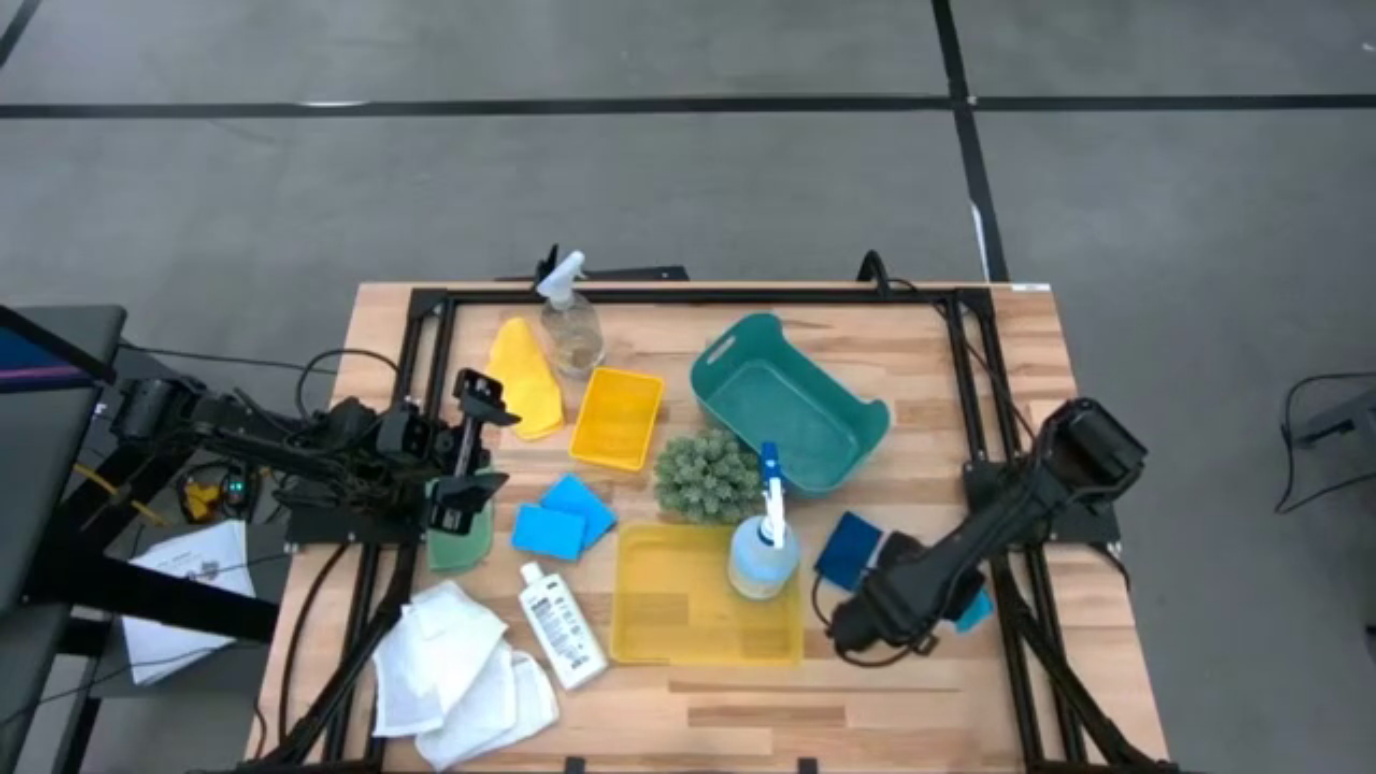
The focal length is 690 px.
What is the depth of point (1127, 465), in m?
0.648
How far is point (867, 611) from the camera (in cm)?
75.3
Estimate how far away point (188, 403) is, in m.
0.789
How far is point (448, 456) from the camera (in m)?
0.745
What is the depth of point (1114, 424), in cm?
65.6
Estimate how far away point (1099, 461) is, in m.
0.651
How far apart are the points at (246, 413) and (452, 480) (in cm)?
26.7
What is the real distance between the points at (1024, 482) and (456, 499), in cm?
56.6
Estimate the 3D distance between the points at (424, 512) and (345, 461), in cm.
17.5
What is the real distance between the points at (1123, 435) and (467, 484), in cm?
64.9
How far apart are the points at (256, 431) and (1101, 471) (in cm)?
89.1
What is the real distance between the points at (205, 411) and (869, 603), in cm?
74.6
